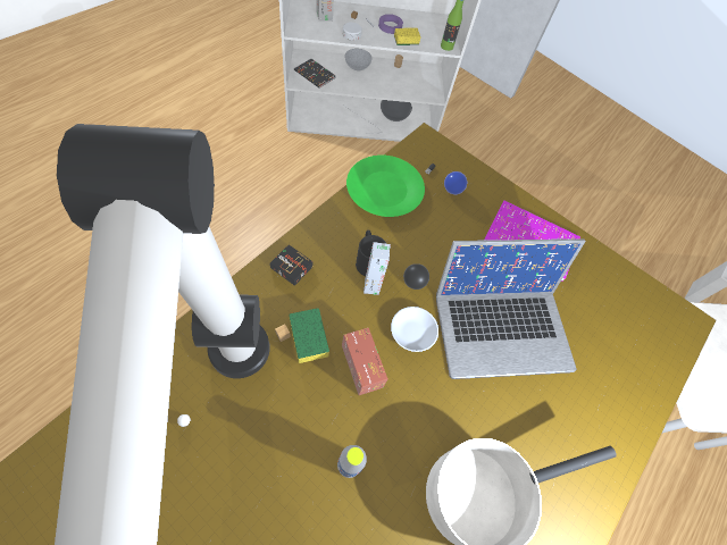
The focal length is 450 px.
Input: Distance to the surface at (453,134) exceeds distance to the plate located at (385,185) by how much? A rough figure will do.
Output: Roughly 1.2 m
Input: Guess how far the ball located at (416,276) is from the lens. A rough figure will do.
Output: Roughly 1.1 m
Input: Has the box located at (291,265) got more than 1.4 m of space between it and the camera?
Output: No
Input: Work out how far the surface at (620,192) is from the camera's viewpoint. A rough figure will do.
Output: Roughly 2.4 m
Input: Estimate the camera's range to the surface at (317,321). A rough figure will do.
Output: Roughly 1.1 m
